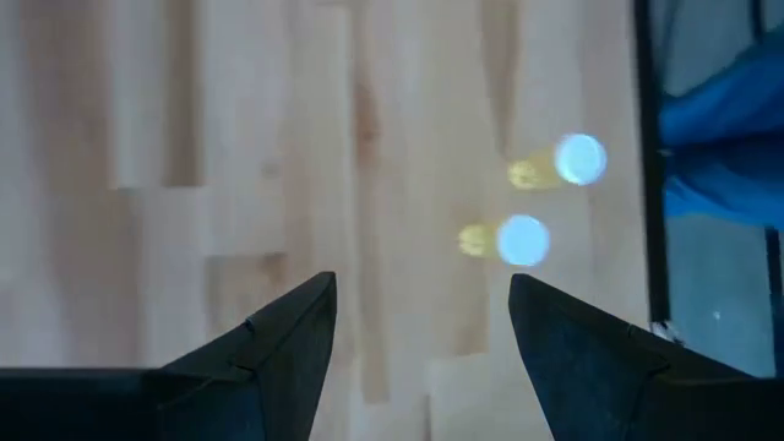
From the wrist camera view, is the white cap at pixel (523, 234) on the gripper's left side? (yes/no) no
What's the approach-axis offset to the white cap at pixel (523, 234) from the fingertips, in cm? ~10.3 cm
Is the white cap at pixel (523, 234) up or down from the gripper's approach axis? down
